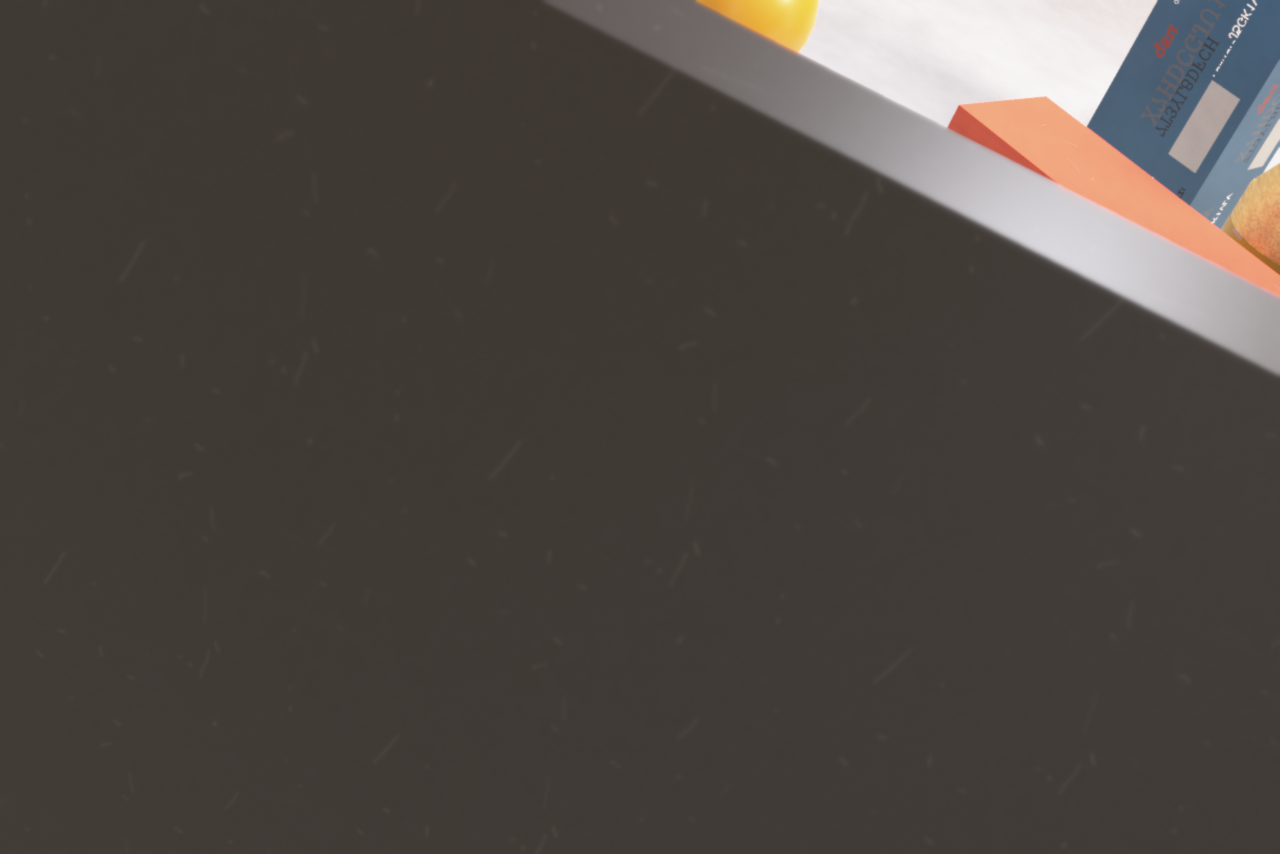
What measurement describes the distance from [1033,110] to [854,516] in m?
0.566

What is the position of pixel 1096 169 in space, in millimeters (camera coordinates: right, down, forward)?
(174, -98, 743)

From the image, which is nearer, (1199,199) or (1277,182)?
(1277,182)

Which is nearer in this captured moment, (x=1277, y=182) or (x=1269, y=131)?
(x=1277, y=182)

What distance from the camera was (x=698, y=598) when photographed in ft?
0.809

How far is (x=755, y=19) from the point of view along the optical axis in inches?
33.70

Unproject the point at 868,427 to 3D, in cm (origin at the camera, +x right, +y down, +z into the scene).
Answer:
(2.7, 0.0, 22.7)

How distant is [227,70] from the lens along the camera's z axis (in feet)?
0.764

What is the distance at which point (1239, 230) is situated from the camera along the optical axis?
0.762 m

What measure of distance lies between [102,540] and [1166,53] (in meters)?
0.742

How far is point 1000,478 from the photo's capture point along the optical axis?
0.225 m

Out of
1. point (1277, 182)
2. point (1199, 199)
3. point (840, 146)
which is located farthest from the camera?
point (1199, 199)

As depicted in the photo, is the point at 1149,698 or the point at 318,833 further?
the point at 318,833

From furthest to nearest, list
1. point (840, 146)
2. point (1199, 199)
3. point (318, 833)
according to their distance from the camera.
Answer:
point (1199, 199) > point (318, 833) > point (840, 146)

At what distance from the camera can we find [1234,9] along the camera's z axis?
88.9 cm

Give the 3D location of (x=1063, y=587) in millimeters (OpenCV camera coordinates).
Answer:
(50, 19, 229)

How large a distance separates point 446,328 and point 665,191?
3.6 centimetres

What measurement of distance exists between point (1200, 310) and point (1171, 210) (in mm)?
547

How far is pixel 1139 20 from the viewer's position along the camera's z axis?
3.940ft

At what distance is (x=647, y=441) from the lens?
0.781ft

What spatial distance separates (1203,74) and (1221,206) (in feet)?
0.258

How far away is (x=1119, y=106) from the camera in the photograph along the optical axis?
938mm

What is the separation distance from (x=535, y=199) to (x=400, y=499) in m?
0.049
